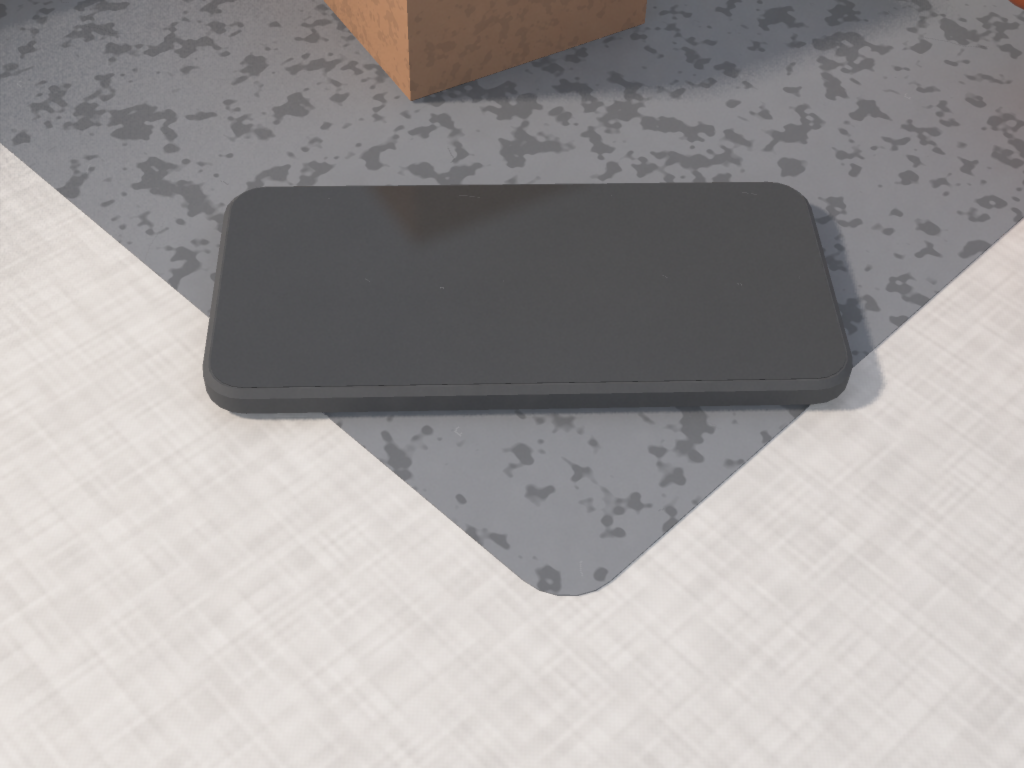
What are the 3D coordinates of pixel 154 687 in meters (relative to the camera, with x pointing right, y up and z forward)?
(-0.069, -0.059, 0.273)

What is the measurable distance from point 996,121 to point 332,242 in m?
0.192

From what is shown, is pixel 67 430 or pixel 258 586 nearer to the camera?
pixel 258 586

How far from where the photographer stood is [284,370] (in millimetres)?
317

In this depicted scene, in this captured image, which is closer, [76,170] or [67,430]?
[67,430]

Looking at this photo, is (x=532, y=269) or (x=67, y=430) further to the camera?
(x=532, y=269)

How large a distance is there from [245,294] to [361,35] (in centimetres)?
11.3

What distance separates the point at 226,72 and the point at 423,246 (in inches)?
3.97

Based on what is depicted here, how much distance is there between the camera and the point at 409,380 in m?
0.316

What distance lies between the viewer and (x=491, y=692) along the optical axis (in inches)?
10.79

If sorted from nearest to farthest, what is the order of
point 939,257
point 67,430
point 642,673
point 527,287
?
point 642,673
point 67,430
point 527,287
point 939,257

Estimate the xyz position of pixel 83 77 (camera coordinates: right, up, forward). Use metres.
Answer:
(-0.122, 0.087, 0.401)

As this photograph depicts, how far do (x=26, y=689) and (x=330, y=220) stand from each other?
136 millimetres

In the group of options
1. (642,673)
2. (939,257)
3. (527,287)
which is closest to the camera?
(642,673)

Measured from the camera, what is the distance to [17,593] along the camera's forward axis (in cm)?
28.7

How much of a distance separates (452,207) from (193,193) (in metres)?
0.070

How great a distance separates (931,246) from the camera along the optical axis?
0.361 m

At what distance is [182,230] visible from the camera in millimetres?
359

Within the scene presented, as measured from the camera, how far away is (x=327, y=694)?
0.273 meters

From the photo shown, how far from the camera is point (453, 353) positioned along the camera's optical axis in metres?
0.322

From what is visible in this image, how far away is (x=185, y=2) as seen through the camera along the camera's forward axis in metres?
0.427

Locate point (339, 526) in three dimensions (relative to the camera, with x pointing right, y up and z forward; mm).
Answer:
(-37, -30, 299)
